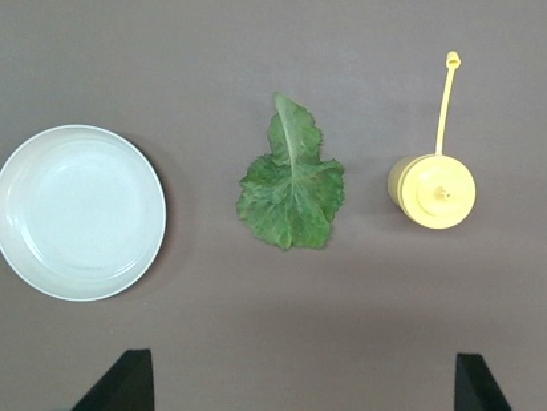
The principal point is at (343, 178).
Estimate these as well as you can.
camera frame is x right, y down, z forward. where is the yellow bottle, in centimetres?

(7.4, 0.6, 42.0)

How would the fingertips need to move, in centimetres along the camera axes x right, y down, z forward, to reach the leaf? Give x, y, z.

(-4.7, -3.6, 41.6)

